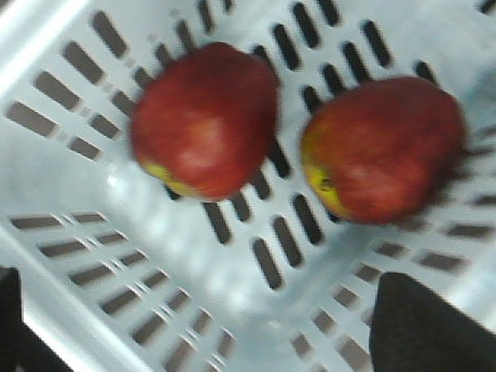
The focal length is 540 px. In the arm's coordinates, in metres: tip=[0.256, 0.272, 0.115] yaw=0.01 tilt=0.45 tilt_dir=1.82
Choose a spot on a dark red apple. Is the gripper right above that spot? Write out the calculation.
Dark red apple: pixel (204, 122)
Where the gripper would land: (236, 248)
Gap right in the picture ≈ -0.013 m
Gap up in the picture ≈ 0.065 m
Picture right, in the arm's axes = (cos(yaw), sin(yaw)) = (cos(0.01), sin(0.01)) = (1.000, 0.010)
Picture up, in the arm's axes = (-sin(yaw), cos(yaw)) = (-0.010, 1.000)
Move = gap right × picture right + gap up × picture up = -0.013 × (1.000, 0.010) + 0.065 × (-0.010, 1.000) = (-0.014, 0.065) m
New position = tip + move = (0.256, 0.272) + (-0.014, 0.065) = (0.242, 0.337) m
Distance to move = √((-0.014)² + 0.065²) = 0.066 m
Lined up (within 0.02 m)? 0.066 ≥ 0.02, so no
